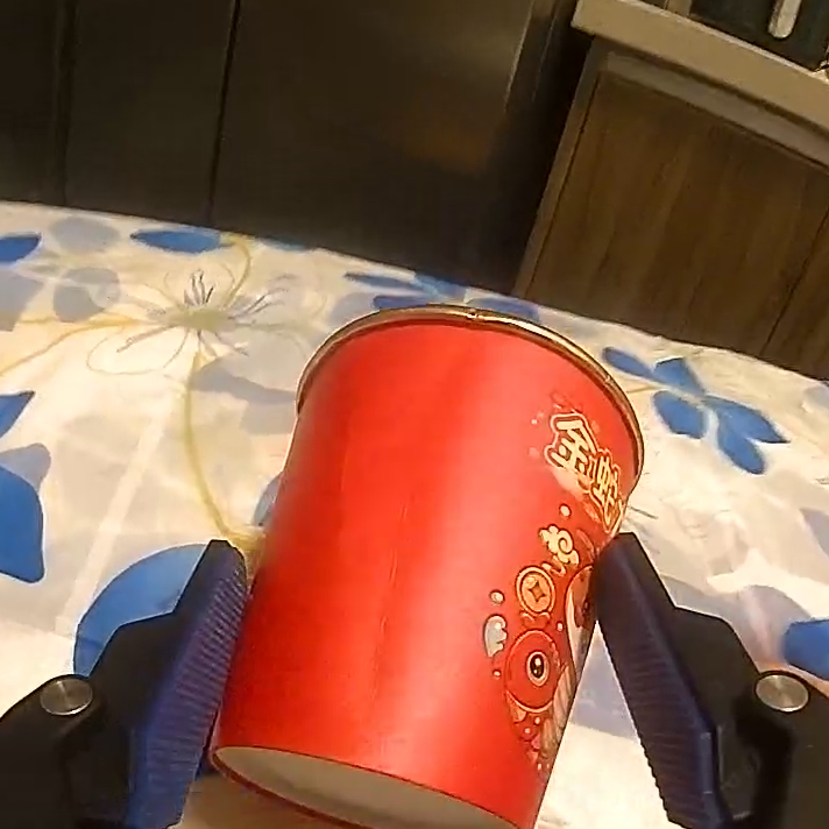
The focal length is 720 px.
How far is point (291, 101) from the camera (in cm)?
77.1
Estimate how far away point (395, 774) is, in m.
0.081
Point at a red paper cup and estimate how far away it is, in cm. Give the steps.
Pixel: (461, 472)
Edge pixels: (269, 527), (592, 615)
Size in pixels = √((592 - 269)² + (615 - 527)²) = 335 px
Actual size ≈ 5.4 cm
Distance from the camera = focal length × actual size / size in pixels = 720 × 5.4 / 335 = 11.6 cm
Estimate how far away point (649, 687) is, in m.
0.087
